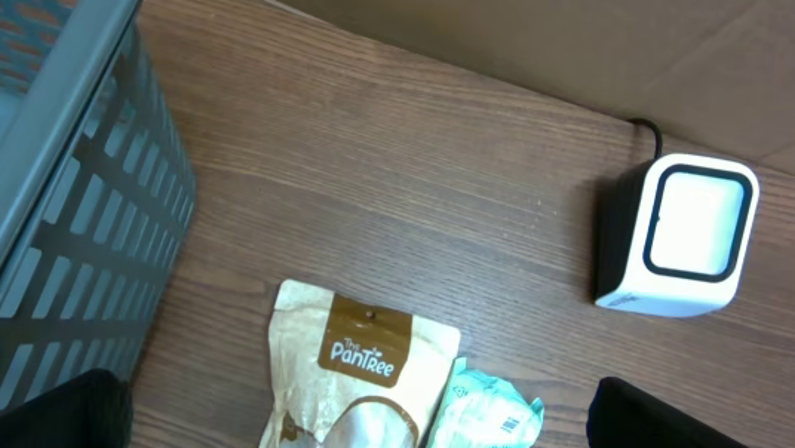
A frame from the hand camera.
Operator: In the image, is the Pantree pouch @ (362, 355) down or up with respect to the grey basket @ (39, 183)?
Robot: down
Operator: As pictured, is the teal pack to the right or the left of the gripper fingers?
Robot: right
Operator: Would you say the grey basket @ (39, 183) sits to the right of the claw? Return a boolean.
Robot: false
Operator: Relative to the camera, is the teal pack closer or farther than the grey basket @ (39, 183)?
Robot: farther
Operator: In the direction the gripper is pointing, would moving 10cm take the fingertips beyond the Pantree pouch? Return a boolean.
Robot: false
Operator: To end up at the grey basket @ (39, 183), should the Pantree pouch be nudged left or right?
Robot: left
